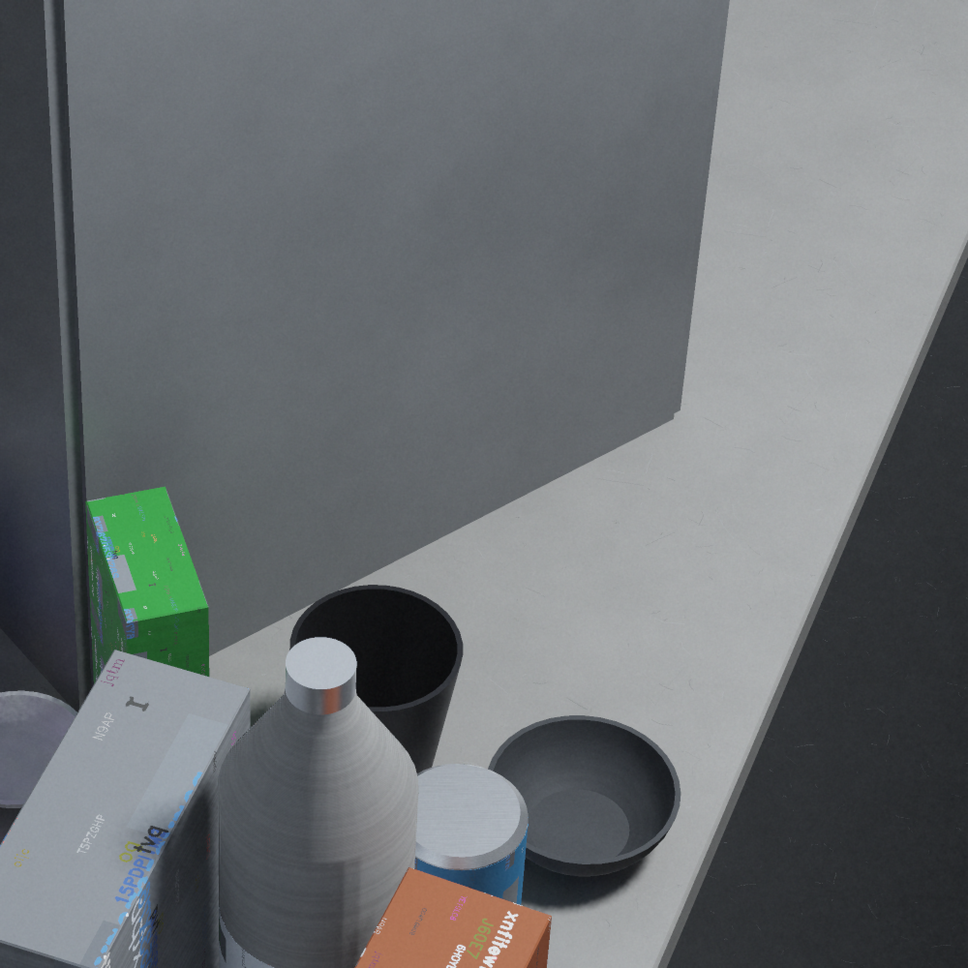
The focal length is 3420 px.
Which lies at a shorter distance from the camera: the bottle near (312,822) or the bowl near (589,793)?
the bottle
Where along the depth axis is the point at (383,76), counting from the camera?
1.67 m
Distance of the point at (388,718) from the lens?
1.72 m
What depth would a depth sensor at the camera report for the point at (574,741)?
1.80 m
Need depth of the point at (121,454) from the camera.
1.72 m
